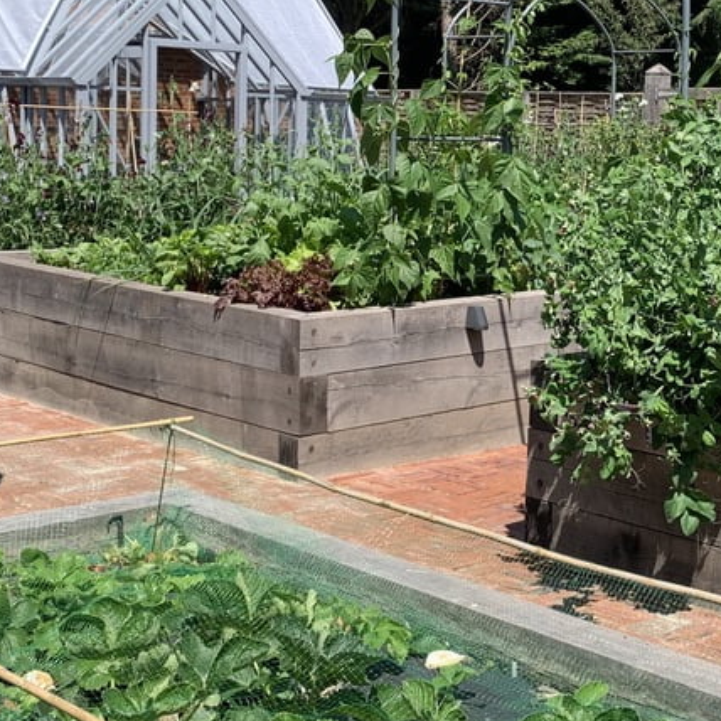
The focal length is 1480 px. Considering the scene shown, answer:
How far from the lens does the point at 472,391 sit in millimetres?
6232

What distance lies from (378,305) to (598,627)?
3272 mm

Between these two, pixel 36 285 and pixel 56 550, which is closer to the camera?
pixel 56 550

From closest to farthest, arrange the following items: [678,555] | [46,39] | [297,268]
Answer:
[678,555], [297,268], [46,39]

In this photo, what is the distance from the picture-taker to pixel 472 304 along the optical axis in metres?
6.20

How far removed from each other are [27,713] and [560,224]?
3.11 metres

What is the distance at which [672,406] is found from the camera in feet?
13.9

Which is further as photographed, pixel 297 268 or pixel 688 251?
pixel 297 268

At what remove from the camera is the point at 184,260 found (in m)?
6.59

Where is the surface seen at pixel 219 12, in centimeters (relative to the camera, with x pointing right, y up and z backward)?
(-143, 353, -1482)

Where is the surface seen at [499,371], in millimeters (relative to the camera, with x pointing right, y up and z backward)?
(592, -45, -6320)

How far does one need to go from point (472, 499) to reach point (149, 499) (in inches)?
73.4

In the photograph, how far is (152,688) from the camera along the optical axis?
8.50ft

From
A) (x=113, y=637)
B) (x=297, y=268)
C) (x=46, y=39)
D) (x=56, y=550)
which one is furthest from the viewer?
(x=46, y=39)

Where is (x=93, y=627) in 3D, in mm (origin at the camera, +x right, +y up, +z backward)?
(-519, -517, -2950)

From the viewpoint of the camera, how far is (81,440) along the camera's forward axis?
4.76 meters

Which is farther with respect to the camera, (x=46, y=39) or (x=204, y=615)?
(x=46, y=39)

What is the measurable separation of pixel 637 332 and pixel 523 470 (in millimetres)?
1832

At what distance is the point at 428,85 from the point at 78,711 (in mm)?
4717

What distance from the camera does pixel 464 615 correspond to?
3.06 meters

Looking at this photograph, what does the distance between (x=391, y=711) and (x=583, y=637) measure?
495mm

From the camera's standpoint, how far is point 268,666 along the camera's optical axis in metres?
2.85

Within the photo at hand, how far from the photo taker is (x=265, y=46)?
15.0 meters
